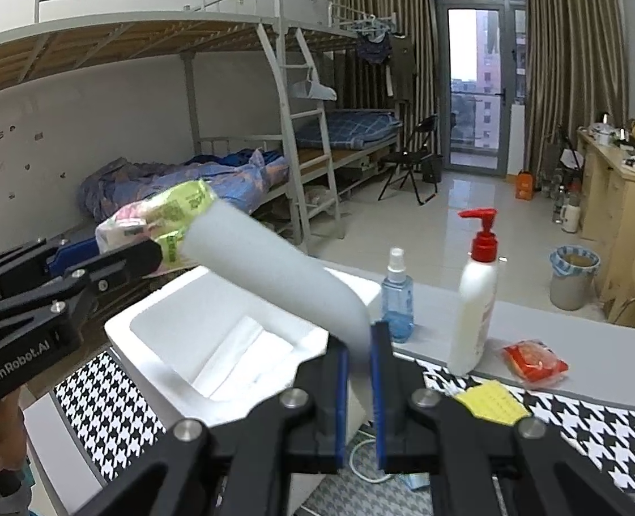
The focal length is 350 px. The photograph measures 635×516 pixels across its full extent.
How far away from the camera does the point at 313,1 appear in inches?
126.04

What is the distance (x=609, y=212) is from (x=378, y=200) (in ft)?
6.498

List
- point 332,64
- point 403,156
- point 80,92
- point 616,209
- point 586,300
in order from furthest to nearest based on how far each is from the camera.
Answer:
point 332,64 → point 403,156 → point 80,92 → point 586,300 → point 616,209

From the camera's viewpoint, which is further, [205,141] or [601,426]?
[205,141]

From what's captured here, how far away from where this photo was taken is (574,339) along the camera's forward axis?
1.216 feet

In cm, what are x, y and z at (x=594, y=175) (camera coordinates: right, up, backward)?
(189.6, 55.6, -178.9)

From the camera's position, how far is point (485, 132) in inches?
131.33

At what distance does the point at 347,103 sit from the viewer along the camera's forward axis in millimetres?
3864

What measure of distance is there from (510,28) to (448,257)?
271.1cm

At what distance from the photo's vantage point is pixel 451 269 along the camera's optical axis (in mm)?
1924

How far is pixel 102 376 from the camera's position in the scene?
0.409 m

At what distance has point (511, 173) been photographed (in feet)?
10.760

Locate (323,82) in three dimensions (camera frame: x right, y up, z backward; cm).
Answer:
(2.5, 203.5, -368.7)

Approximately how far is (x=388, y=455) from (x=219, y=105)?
303.6cm

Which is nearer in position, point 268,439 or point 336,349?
point 268,439

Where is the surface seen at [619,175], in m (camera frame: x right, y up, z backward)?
(1.466, 0.391, -1.185)

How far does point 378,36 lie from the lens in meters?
2.490

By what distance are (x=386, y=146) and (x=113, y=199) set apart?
104.68 inches

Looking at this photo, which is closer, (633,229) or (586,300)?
(633,229)

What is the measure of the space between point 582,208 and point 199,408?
2814 mm

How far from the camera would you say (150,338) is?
0.282 meters

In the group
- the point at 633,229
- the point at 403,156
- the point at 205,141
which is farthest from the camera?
the point at 403,156

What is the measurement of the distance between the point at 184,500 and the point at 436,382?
36.7cm
